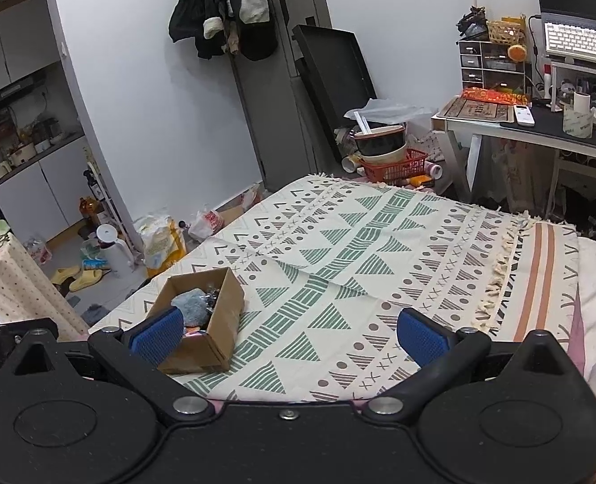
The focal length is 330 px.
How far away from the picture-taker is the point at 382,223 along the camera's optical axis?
81.3cm

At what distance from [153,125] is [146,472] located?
1790 millimetres

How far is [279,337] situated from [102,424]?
0.56m

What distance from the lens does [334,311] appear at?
0.61 m

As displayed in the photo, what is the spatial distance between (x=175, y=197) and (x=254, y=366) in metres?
1.43

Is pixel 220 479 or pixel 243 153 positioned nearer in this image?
pixel 220 479

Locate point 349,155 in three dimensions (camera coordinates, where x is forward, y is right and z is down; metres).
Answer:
(1.182, 0.191, -0.315)

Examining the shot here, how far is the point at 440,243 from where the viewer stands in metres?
0.68

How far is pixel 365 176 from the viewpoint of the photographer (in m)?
1.08

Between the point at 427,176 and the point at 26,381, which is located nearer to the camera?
the point at 26,381

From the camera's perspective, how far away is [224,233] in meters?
0.96

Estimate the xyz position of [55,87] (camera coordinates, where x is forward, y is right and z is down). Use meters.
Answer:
(2.188, -2.194, -1.385)

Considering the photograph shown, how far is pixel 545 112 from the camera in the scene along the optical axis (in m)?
0.66

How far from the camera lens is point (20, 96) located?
1.95 meters

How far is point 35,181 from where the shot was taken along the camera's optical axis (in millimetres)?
1997

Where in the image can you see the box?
(201,314)

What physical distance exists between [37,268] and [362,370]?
1.02 m

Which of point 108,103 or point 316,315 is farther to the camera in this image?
point 108,103
